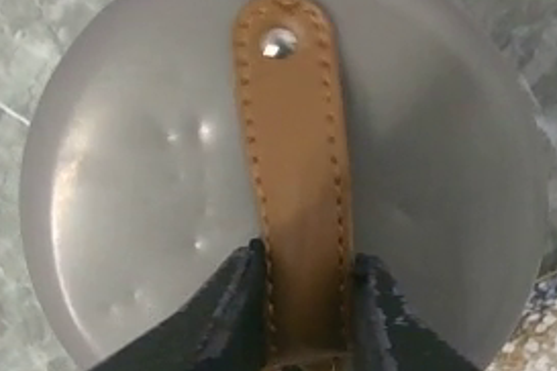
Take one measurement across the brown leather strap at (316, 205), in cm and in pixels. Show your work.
Real span ≈ 1.6 cm
Edges: (260, 210), (349, 203)
Span in the image = √((349 − 260)² + (210 − 203)²) = 89 px
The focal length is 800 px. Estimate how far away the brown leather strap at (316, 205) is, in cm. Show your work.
Distance = focal length × real span ÷ span in the image = 800 × 1.6 ÷ 89 = 14.4 cm
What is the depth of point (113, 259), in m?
0.15
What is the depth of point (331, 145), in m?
0.14
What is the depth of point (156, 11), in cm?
15.1
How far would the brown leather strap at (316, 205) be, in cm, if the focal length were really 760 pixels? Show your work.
Distance = focal length × real span ÷ span in the image = 760 × 1.6 ÷ 89 = 13.7 cm
